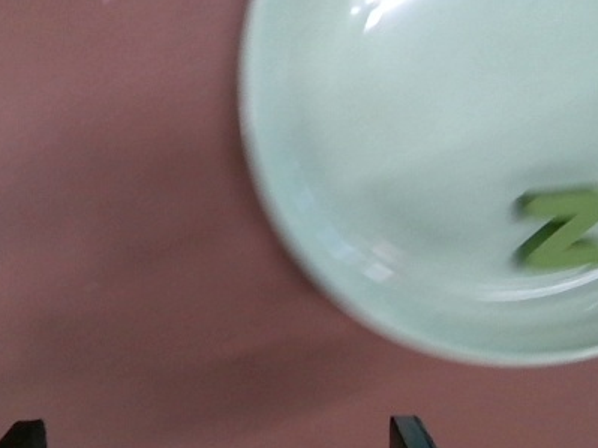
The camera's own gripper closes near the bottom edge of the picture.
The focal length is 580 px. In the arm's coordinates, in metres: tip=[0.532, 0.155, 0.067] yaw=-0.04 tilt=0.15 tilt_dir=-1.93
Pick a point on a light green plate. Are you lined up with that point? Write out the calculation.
Light green plate: at (487, 102)
Where the gripper would land: (236, 319)
Error right in the image ~ 0.092 m
Error up in the image ~ 0.086 m
Image right, in the arm's axes = (cos(yaw), sin(yaw)) = (cos(-0.04), sin(-0.04)) = (0.999, -0.040)
Image up, in the arm's axes = (-sin(yaw), cos(yaw)) = (0.040, 0.999)
Move = error right * image right + error up * image up = 0.092 * (0.999, -0.040) + 0.086 * (0.040, 0.999) = (0.095, 0.082) m
New position = tip + move = (0.532, 0.155) + (0.095, 0.082) = (0.627, 0.237) m
Length of the move = sqrt(0.095**2 + 0.082**2) = 0.125 m
Lined up (within 0.02 m)? 0.125 >= 0.02, so no
